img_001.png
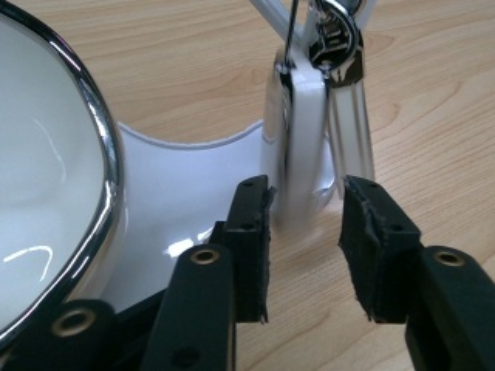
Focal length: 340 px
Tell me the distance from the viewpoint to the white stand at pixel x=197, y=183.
approx. 6.7 inches
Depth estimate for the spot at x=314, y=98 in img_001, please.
approx. 3.6 inches
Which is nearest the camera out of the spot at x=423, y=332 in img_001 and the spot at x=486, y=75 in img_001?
the spot at x=423, y=332 in img_001
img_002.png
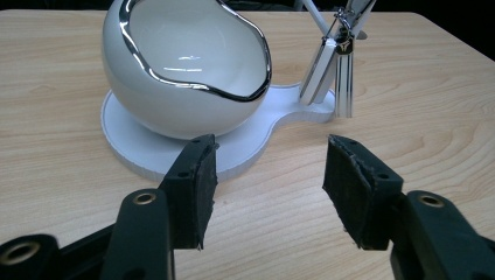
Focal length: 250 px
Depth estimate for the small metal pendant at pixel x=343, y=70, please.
approx. 9.6 inches
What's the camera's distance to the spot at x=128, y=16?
approx. 6.2 inches
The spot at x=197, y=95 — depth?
approx. 6.5 inches
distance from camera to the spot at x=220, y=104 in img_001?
approx. 8.5 inches
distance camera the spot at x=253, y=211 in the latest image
approx. 8.3 inches
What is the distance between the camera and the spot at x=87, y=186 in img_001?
approx. 5.5 inches
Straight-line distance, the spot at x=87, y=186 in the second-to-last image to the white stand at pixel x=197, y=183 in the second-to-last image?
approx. 1.9 inches
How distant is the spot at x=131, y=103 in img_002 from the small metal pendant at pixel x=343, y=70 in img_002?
approx. 7.6 inches
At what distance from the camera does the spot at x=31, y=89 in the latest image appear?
approx. 10.3 inches
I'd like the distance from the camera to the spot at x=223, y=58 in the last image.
approx. 10.2 inches
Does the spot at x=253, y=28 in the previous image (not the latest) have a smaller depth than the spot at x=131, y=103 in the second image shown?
no
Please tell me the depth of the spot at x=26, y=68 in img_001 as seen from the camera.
approx. 4.5 inches
